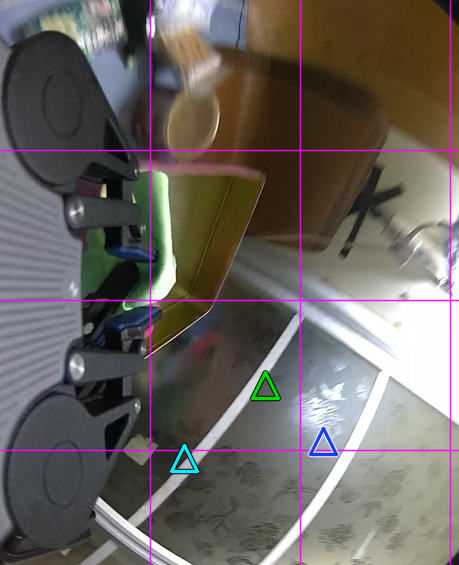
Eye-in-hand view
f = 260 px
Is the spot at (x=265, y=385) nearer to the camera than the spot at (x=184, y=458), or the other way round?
The spot at (x=184, y=458)
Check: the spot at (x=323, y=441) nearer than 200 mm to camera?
No
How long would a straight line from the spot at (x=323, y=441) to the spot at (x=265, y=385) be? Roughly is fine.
186 mm
